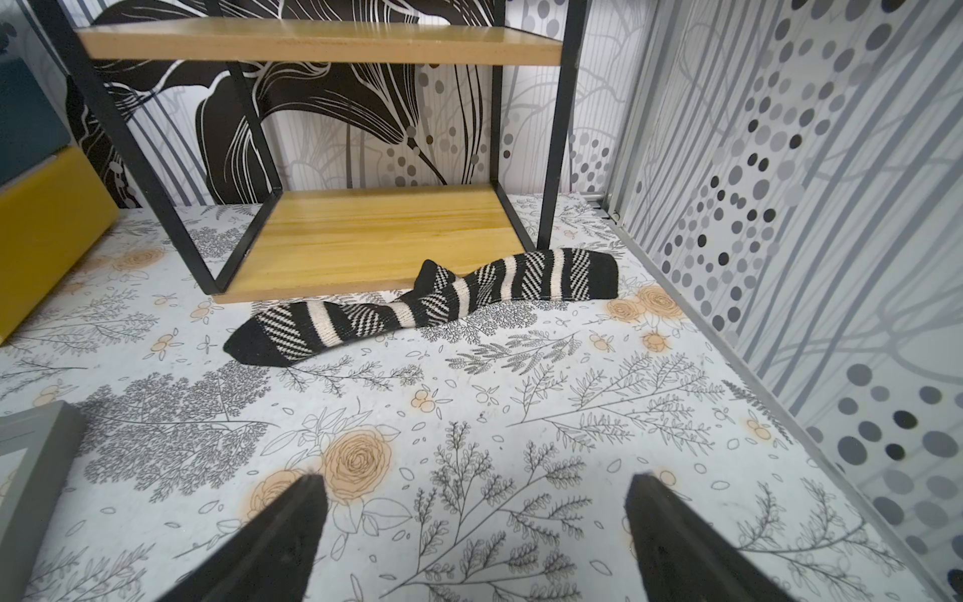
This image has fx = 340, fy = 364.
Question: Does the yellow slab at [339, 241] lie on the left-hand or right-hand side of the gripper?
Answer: From what I can see, left.

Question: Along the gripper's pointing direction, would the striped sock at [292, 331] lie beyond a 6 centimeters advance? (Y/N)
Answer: Y

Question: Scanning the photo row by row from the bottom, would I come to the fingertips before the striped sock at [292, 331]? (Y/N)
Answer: Y.

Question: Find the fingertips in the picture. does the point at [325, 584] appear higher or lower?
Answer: In the picture, the point at [325, 584] appears lower than the fingertips.

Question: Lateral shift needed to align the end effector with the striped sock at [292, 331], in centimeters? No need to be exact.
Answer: Probably 13 centimeters left.

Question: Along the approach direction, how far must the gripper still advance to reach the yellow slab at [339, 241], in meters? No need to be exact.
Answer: The yellow slab at [339, 241]: 0.27 meters.

